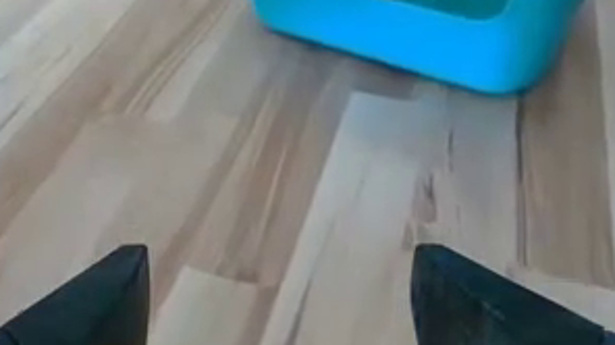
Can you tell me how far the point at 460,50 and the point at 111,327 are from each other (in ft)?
1.037

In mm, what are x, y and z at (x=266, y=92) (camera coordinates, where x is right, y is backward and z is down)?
(-24, -386, -46)

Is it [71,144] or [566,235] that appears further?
[71,144]

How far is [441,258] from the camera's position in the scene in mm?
103

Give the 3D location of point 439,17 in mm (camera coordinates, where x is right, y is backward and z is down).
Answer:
(66, -353, -79)

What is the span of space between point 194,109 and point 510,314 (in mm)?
307

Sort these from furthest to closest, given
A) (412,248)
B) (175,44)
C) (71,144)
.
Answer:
(175,44) > (71,144) > (412,248)

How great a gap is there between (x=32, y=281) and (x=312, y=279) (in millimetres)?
122

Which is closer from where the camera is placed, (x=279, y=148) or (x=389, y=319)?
(x=389, y=319)

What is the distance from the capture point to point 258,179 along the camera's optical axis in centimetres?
33.4

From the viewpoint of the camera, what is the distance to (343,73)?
401 mm

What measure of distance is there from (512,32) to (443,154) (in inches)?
2.71

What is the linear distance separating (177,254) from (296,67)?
15.4 cm

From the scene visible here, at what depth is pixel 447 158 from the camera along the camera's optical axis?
1.150ft

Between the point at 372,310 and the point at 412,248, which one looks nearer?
the point at 372,310

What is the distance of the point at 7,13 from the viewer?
0.443 m

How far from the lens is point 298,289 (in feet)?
0.942

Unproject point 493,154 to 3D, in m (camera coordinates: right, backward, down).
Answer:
(0.092, -0.353, -0.009)

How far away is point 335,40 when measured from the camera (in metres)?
0.401

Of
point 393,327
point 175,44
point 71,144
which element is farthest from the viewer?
point 175,44

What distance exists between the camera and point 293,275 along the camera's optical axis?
293 millimetres

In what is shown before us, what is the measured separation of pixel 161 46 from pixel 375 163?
0.535 feet

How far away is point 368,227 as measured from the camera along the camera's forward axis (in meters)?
0.314
